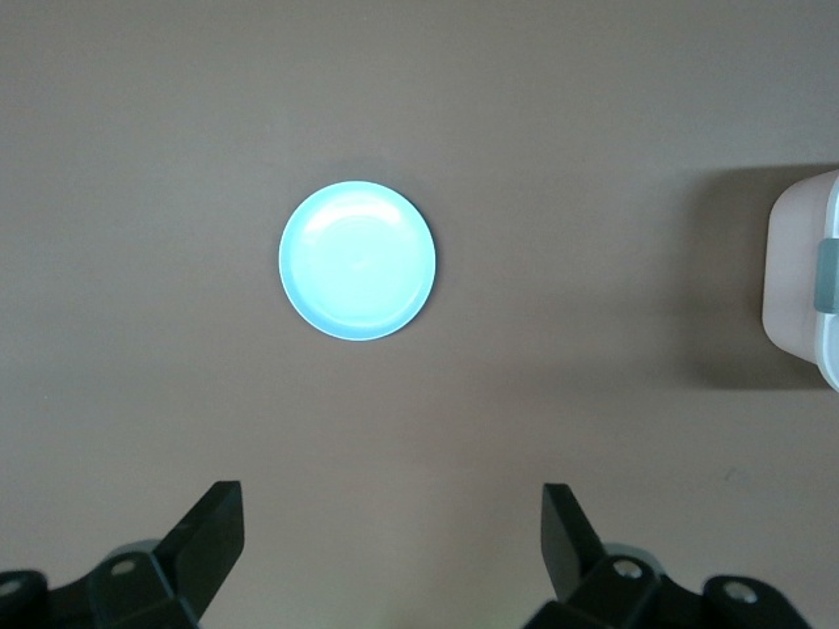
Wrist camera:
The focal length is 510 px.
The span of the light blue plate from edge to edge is 18 centimeters.
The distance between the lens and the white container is 49 centimeters.
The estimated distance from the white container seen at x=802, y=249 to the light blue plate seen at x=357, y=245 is 46 centimeters.
